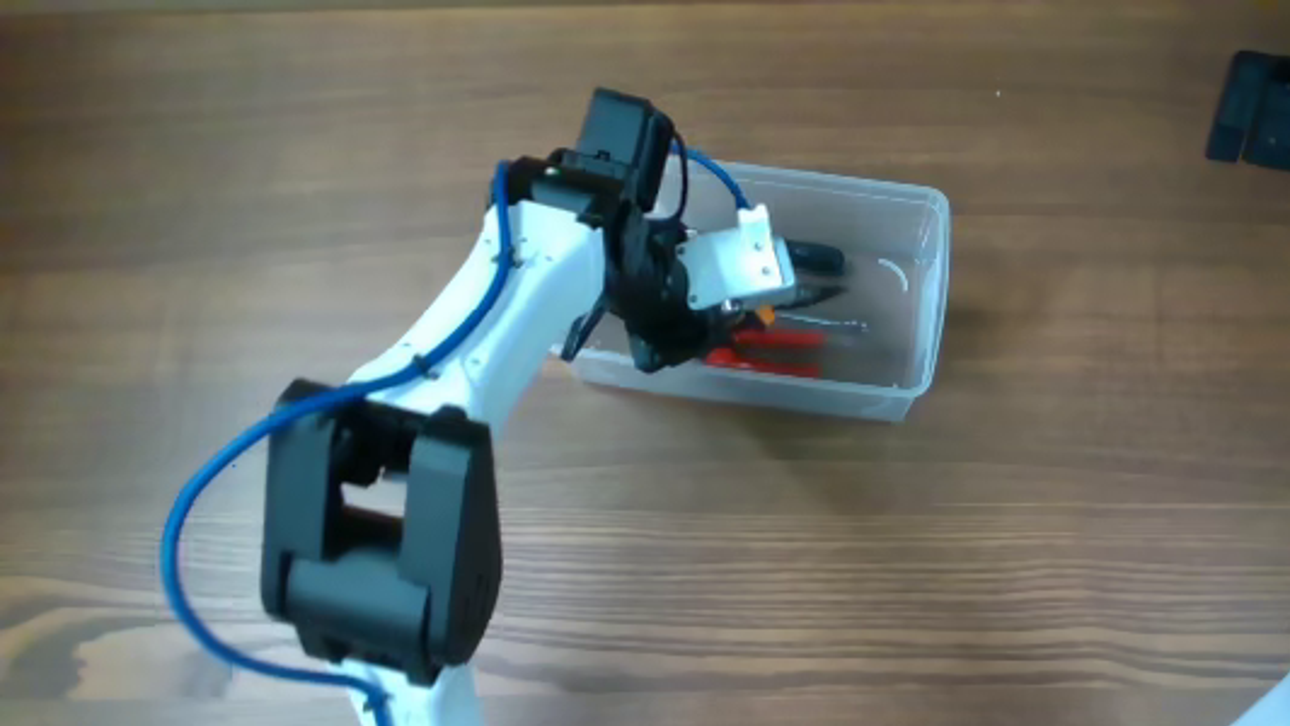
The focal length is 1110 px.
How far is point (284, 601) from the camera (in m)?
0.50
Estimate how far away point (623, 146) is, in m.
0.70
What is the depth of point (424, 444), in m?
0.47
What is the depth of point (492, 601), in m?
0.54
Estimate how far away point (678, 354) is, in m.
0.79
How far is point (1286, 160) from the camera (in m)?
0.69
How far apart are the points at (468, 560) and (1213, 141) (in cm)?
53.8
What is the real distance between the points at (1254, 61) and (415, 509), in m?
0.57
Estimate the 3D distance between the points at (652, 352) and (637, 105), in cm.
17.7
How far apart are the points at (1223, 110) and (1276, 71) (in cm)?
3.9
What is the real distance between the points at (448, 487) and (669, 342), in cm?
34.1
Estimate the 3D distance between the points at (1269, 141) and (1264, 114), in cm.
1.7
